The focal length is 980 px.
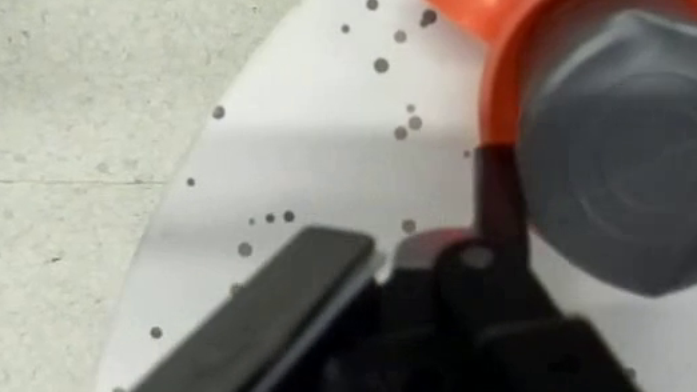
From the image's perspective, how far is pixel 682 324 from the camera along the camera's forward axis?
21.7 centimetres

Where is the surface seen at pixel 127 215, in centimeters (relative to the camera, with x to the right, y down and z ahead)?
(-17.7, 1.4, 83.6)

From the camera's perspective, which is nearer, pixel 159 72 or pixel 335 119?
pixel 335 119

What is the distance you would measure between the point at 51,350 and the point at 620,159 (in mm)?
806

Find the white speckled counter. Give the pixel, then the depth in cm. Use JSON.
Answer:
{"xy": [337, 151], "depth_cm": 21.9}

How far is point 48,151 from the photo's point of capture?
0.83m

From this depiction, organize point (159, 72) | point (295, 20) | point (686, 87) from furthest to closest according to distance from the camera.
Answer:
point (159, 72) → point (295, 20) → point (686, 87)

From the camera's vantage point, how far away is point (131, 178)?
2.715ft

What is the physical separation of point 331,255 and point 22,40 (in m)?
0.75

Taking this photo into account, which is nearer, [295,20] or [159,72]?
[295,20]

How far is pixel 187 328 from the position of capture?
236 millimetres

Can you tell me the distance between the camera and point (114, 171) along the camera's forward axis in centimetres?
82.9

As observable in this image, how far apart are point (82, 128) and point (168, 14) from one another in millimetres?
119

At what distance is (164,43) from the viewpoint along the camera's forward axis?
79.4cm

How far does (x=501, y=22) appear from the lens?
0.562 feet

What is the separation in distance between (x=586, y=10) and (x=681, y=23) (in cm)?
2.0

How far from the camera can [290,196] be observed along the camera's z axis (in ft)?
0.73

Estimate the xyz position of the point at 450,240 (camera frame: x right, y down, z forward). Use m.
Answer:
(0.014, 0.006, 0.130)
